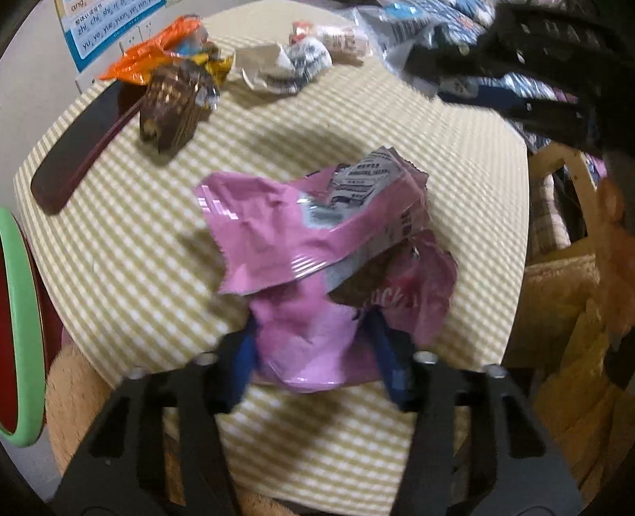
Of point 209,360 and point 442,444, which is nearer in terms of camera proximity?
point 442,444

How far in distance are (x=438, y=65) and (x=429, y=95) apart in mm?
21

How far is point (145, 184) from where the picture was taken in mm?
139

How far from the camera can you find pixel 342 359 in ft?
0.345

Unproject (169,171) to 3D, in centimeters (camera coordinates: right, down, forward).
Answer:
(-10.6, -6.0, 14.5)

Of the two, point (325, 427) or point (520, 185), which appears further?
point (520, 185)

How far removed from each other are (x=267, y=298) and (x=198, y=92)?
146 millimetres

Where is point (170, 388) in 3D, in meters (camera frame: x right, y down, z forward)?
(-0.049, 0.044, 0.063)

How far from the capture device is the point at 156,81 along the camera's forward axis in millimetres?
113

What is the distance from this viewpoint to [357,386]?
0.133 metres

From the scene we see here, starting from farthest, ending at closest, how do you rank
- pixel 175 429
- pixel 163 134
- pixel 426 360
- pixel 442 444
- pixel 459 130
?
pixel 459 130, pixel 163 134, pixel 175 429, pixel 426 360, pixel 442 444

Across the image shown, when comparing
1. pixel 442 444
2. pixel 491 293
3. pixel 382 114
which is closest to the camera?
pixel 442 444

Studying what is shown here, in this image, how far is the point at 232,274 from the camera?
0.104m

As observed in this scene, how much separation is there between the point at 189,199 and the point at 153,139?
69mm

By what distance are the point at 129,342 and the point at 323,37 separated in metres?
0.304

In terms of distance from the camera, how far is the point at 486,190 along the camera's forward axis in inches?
8.02

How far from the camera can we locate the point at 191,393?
5.9 centimetres

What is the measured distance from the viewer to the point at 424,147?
19.8 centimetres

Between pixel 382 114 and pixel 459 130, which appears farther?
pixel 459 130

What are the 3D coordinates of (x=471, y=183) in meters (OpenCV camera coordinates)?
(0.152, -0.072, 0.200)

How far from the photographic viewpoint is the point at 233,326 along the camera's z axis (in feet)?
0.427

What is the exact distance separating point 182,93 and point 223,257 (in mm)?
118

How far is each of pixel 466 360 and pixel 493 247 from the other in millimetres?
105
